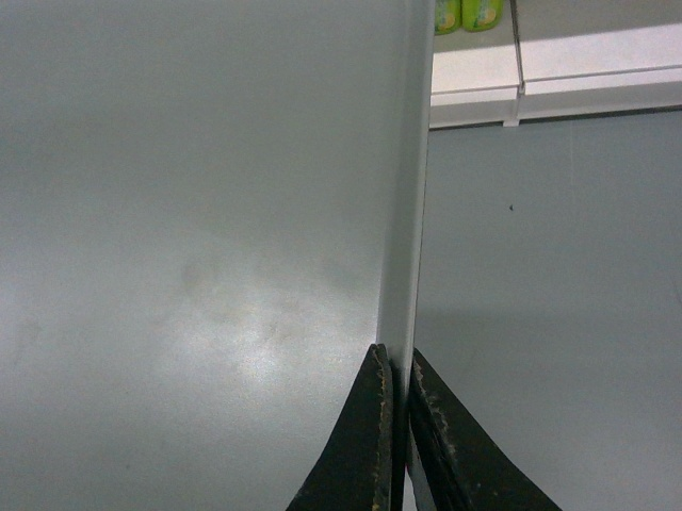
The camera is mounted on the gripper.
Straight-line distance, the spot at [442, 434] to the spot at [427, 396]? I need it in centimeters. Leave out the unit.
0.9
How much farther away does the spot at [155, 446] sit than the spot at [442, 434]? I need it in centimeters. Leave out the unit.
3.6
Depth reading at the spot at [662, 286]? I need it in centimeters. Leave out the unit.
87.0
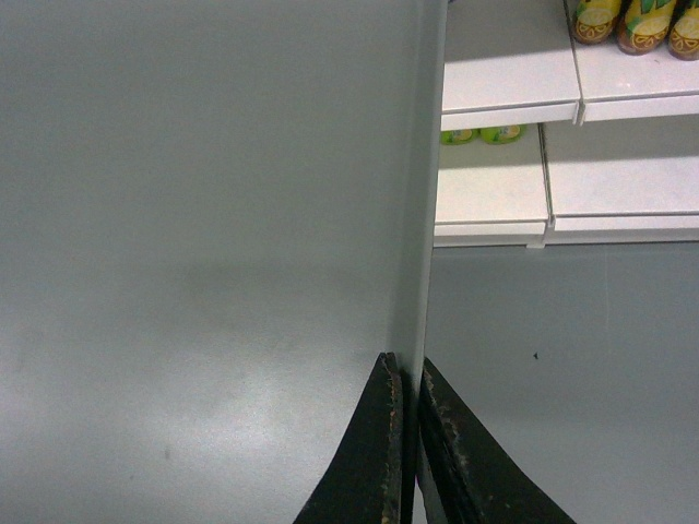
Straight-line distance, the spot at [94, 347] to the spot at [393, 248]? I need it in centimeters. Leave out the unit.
8.7
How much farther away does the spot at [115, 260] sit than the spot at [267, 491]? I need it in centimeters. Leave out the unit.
2.6
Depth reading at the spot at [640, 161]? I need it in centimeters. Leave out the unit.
86.2
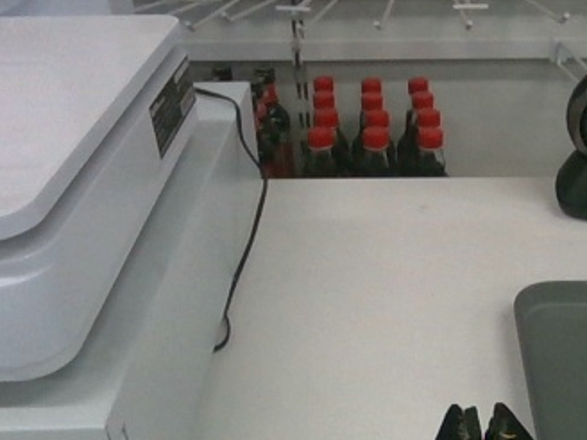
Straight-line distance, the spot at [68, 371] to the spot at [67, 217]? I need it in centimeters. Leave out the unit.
6.7
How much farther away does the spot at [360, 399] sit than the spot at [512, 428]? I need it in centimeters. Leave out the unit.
35.9
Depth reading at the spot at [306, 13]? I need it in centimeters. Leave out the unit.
107.9
